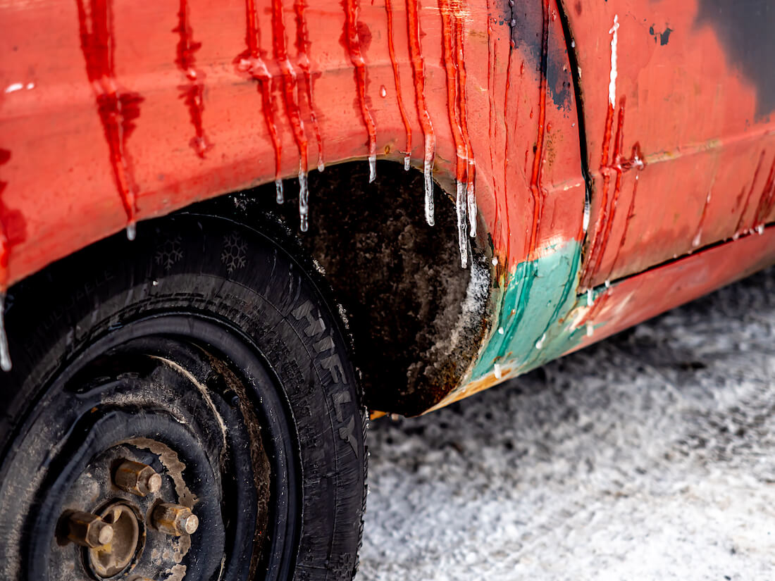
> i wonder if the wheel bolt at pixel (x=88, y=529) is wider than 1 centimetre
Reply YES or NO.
YES
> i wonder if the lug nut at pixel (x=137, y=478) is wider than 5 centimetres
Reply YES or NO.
NO
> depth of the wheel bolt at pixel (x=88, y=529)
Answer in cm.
around 86.0 centimetres
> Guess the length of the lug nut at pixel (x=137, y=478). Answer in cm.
around 3.5 centimetres
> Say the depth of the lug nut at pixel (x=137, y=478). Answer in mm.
around 892 millimetres
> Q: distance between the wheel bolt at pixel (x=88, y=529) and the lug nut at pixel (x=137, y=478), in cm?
around 5.3 centimetres
